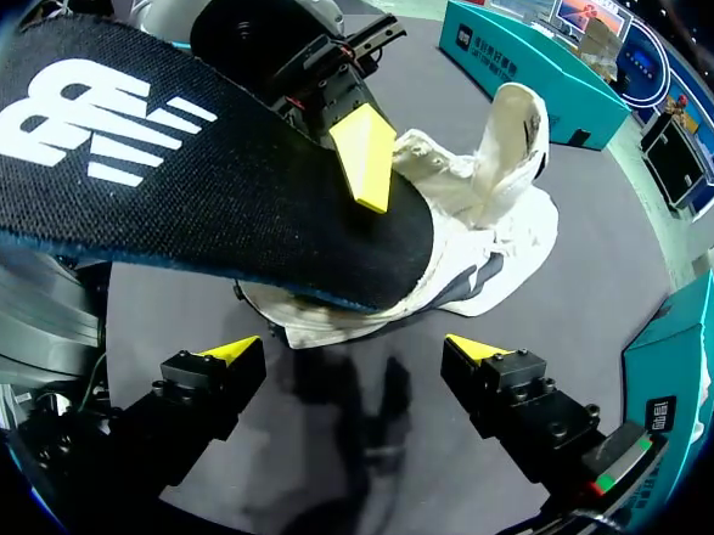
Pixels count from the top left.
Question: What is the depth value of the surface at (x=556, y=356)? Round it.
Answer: 20 centimetres.

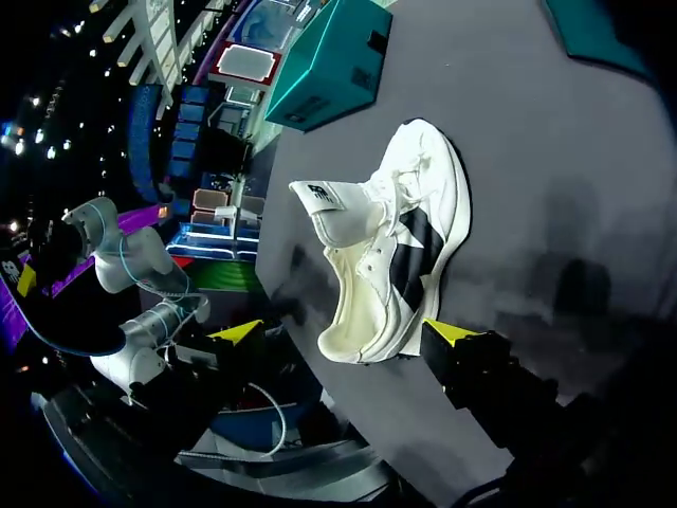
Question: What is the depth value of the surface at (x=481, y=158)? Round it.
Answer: 20 centimetres.

